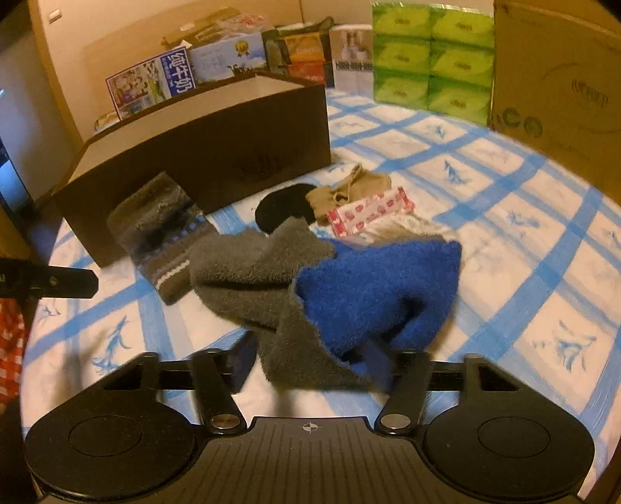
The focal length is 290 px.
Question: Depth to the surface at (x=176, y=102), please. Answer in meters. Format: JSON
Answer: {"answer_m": 0.415}

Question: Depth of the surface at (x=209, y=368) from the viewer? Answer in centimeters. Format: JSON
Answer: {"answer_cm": 8.3}

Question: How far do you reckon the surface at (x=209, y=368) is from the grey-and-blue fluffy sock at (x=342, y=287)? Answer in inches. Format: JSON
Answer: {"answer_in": 4.1}

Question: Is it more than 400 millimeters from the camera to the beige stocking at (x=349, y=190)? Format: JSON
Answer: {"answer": false}

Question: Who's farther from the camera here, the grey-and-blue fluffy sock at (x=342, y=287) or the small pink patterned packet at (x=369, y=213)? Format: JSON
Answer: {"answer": "small pink patterned packet"}

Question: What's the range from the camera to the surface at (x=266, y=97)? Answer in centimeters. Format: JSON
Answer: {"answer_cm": 27.8}

